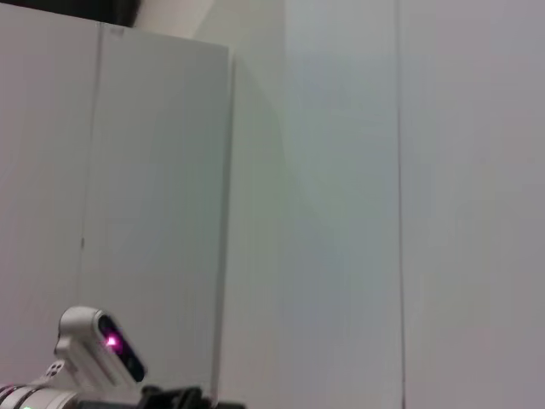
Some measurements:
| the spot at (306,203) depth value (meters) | 0.97 |
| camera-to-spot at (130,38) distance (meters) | 1.39 |
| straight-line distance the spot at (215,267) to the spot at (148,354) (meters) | 0.27 |
